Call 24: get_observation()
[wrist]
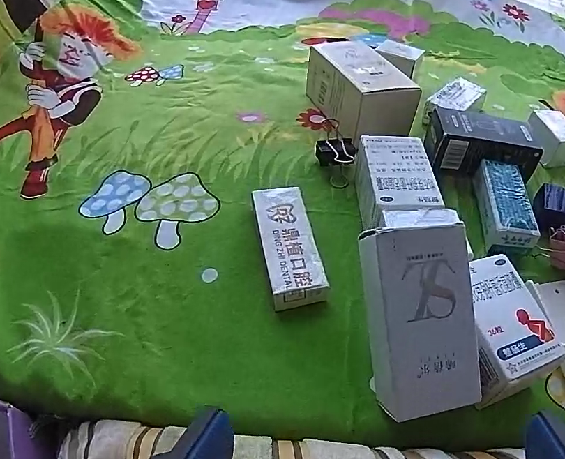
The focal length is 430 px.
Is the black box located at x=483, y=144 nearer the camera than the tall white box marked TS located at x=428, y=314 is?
no
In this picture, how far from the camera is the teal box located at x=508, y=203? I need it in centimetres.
25.4 cm
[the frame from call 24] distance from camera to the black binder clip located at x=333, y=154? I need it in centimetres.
29.6 cm
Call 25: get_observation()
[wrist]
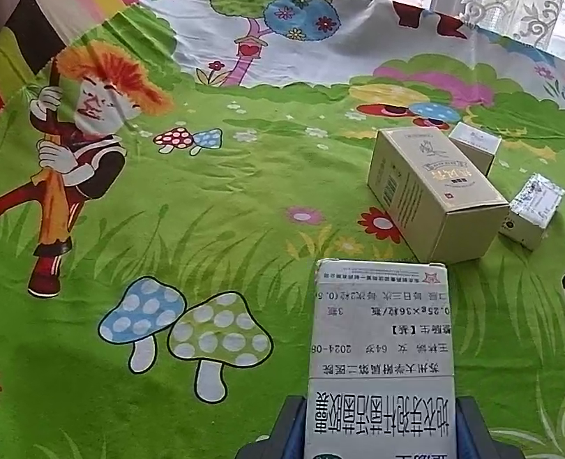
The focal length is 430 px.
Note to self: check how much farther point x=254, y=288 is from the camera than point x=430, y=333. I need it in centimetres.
14.3 cm
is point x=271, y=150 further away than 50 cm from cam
no
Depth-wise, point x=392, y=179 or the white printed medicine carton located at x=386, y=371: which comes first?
the white printed medicine carton located at x=386, y=371
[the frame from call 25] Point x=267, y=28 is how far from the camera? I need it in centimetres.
51.6 cm
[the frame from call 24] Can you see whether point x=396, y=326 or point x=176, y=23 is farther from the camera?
point x=176, y=23
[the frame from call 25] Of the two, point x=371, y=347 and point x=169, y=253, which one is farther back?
point x=169, y=253
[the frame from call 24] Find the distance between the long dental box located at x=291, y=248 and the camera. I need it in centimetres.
24.1 cm
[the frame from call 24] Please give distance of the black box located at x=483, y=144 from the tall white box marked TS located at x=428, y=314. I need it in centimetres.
17.2 cm
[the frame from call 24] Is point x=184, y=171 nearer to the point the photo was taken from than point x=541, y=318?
no
